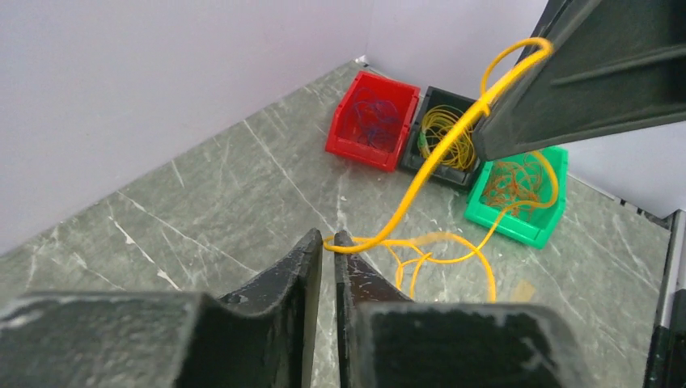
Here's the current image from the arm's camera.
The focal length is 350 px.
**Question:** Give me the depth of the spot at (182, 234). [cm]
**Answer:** 48.5 cm

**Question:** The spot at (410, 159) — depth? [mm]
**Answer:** 572 mm

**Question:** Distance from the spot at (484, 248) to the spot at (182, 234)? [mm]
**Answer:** 440 mm

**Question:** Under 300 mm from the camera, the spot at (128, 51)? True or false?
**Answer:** false

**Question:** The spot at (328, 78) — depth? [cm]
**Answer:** 76.8 cm

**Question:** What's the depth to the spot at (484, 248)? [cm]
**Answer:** 52.6 cm

